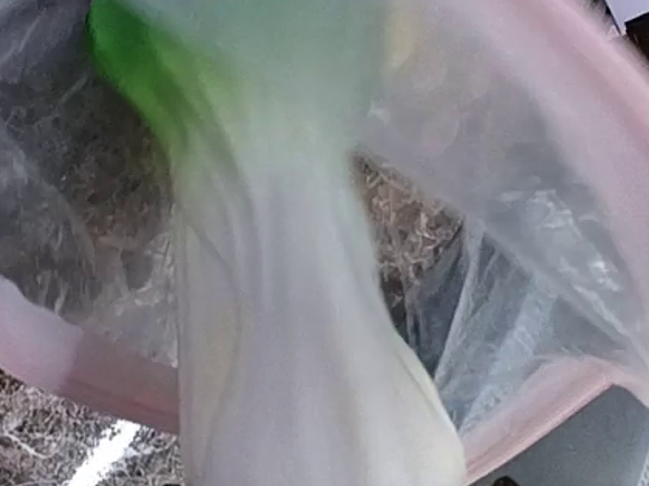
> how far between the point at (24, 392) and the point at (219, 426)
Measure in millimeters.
I get 149 mm.
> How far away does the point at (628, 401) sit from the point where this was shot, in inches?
Roughly 20 in from the viewpoint.
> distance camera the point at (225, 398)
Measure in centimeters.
Estimated at 8 cm.
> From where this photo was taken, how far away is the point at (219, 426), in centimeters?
It's roughly 8 cm from the lens.
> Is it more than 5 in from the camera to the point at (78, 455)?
yes
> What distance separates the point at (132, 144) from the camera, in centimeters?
22 cm or so.
